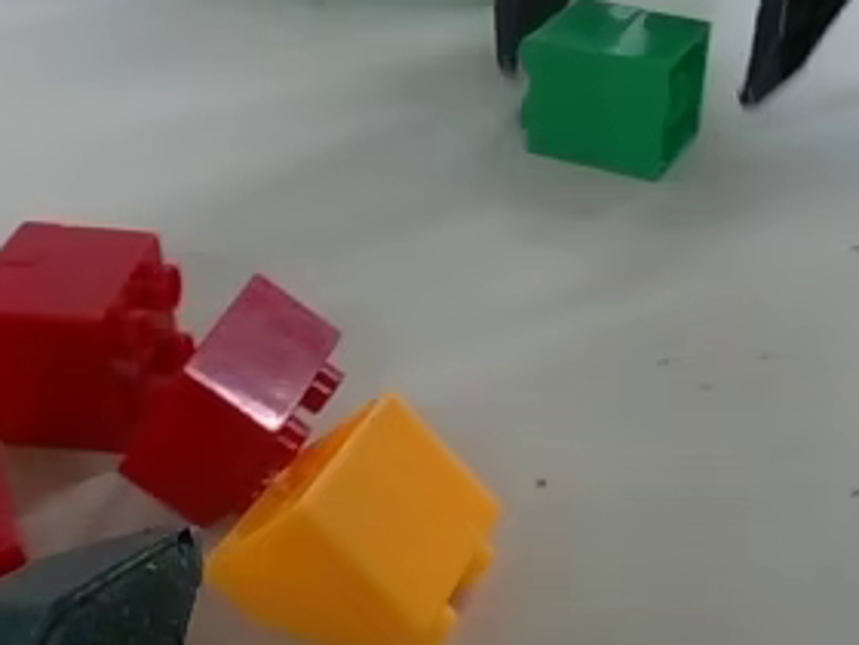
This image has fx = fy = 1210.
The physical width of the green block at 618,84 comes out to 46mm.
